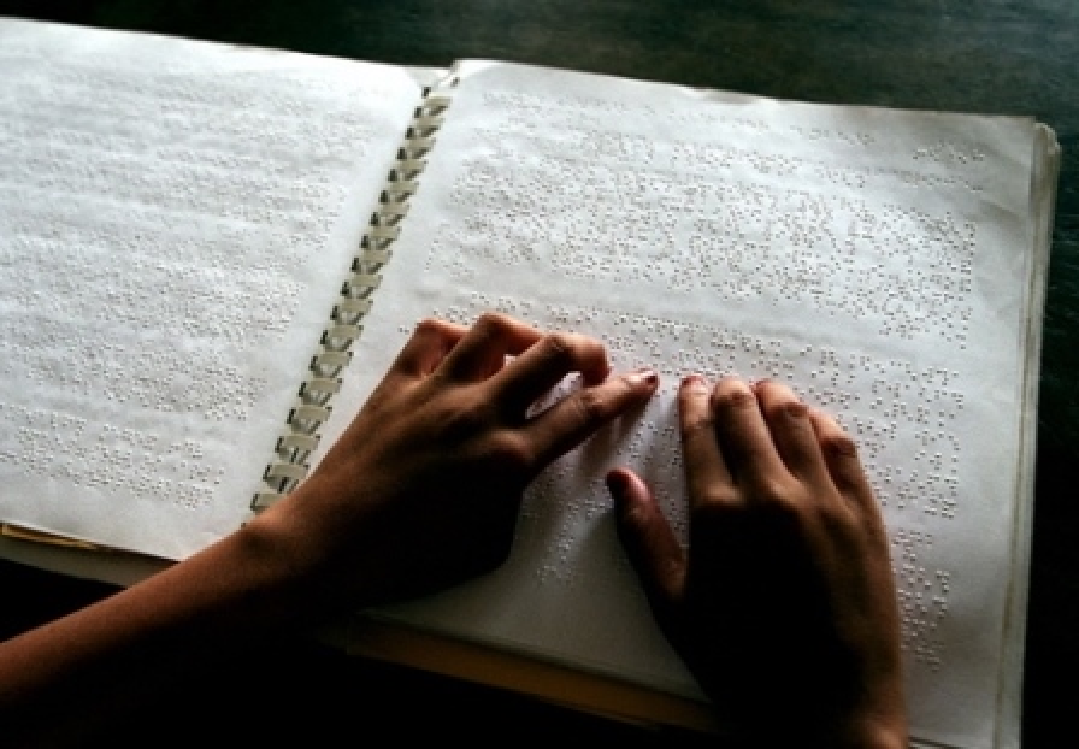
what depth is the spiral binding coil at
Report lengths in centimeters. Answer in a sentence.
That's 77.0 cm.
